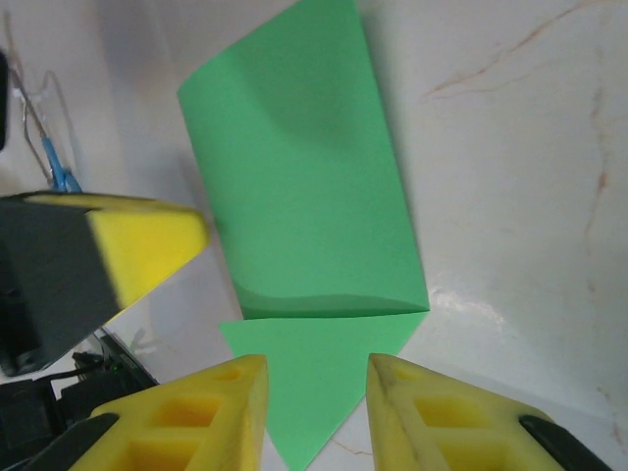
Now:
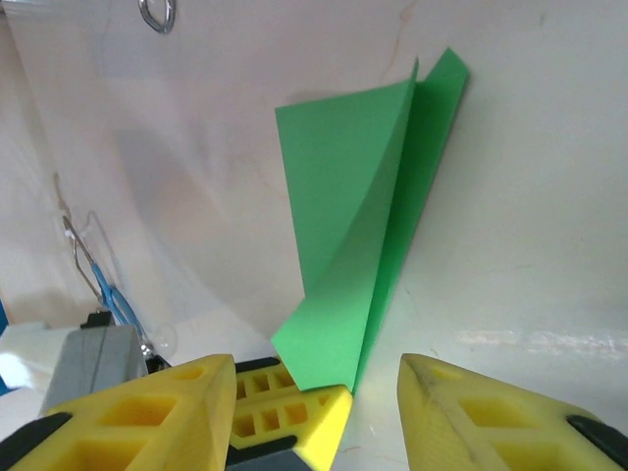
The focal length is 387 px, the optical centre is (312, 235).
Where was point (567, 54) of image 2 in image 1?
out of view
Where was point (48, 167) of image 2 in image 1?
out of view
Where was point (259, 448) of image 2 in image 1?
moved
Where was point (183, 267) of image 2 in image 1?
[164, 165]
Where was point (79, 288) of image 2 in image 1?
[27, 165]
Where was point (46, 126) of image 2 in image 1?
out of view
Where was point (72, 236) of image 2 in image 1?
[21, 98]
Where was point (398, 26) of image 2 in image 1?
out of view
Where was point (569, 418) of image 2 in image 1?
on the gripper
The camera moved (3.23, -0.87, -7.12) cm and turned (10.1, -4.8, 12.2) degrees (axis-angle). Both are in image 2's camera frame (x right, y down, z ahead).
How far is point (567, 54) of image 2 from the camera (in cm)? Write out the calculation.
In image 1: out of view, so can't triangulate
Depth by eye ≈ 9.5 cm
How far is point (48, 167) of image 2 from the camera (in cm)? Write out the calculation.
In image 1: out of view, so can't triangulate
Depth by eye ≈ 68.4 cm
